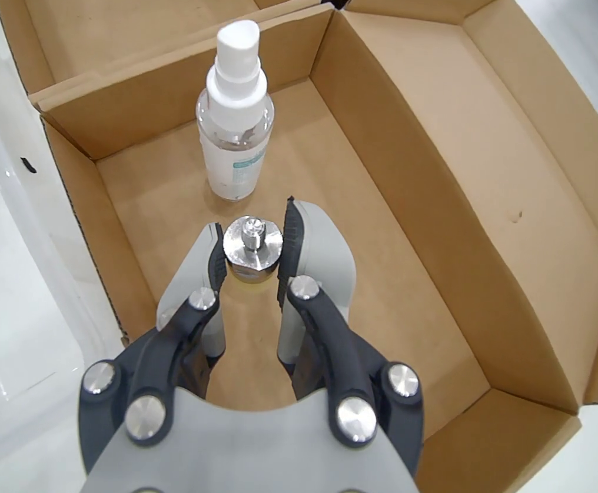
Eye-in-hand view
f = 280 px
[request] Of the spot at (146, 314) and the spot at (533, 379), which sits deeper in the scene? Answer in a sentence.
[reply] For the spot at (146, 314) versus the spot at (533, 379), the deeper object is the spot at (533, 379).
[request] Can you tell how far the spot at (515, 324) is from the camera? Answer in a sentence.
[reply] The range from the camera to the spot at (515, 324) is 199 millimeters.
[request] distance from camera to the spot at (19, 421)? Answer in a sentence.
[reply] The distance between the lens and the spot at (19, 421) is 167 millimeters.
